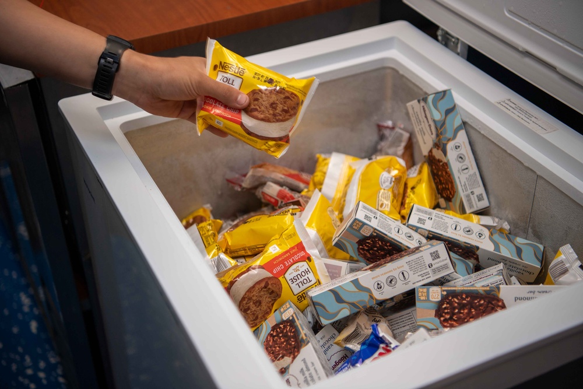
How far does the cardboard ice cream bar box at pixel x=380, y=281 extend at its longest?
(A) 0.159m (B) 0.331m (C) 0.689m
A
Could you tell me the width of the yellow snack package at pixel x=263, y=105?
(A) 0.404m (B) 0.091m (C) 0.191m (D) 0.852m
B
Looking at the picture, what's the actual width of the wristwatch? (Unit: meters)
0.025m
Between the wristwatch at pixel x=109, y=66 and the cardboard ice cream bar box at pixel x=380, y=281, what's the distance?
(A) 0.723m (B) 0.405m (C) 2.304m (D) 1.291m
B
